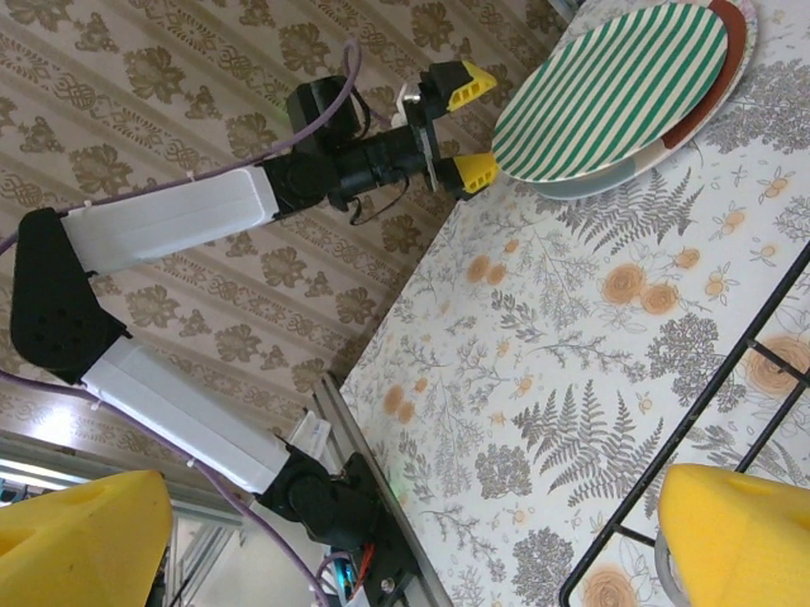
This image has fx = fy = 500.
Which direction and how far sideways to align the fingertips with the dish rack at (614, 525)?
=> right: 10.0 cm
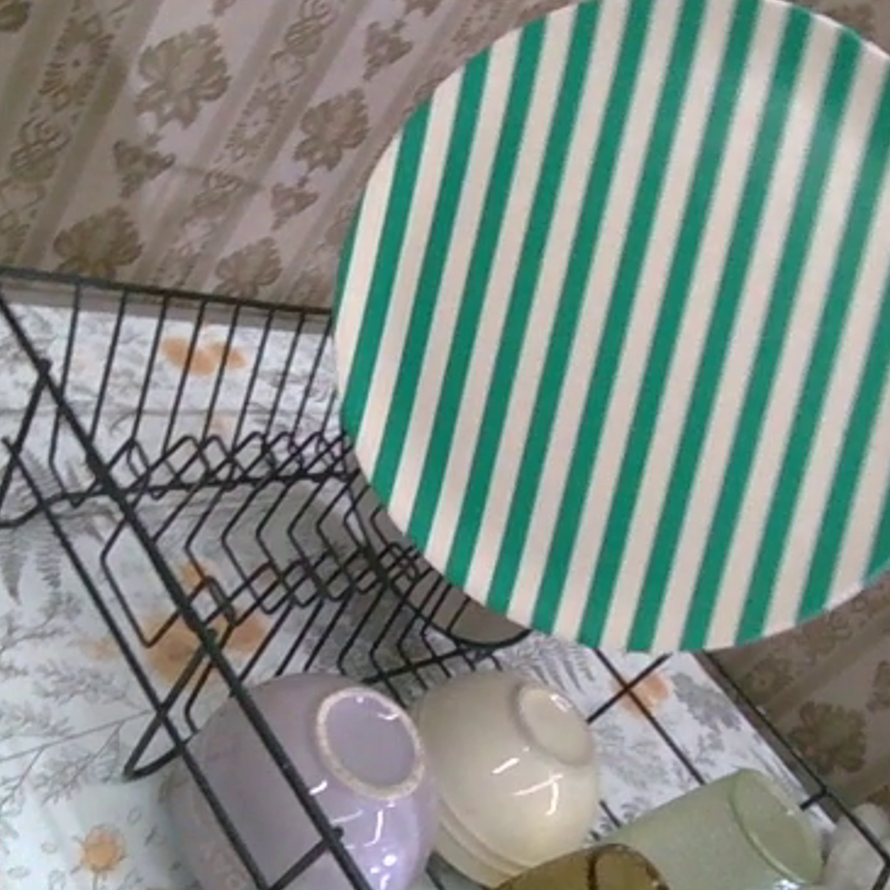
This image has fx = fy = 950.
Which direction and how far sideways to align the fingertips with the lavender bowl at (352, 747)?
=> left: 3.7 cm
